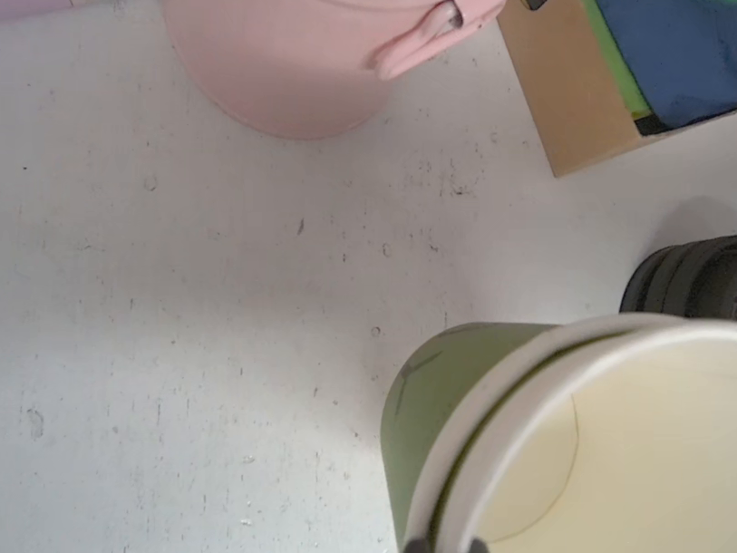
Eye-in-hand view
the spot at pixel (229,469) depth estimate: 22.3 cm
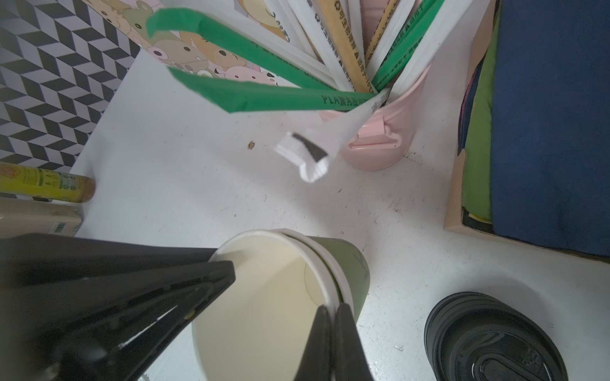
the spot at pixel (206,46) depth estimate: 20.7 cm
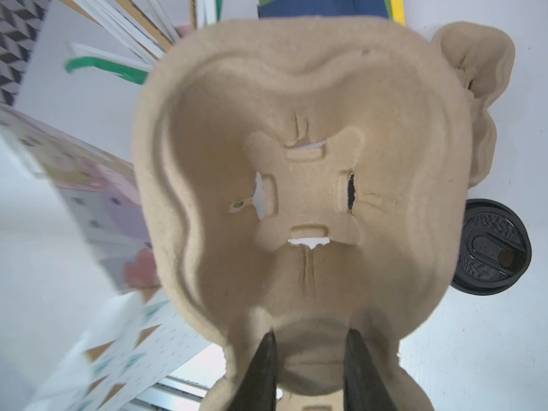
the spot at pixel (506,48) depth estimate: 28.2 cm
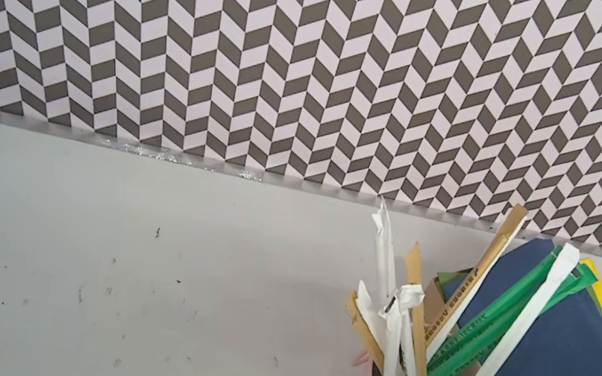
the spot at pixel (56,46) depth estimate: 52.4 cm
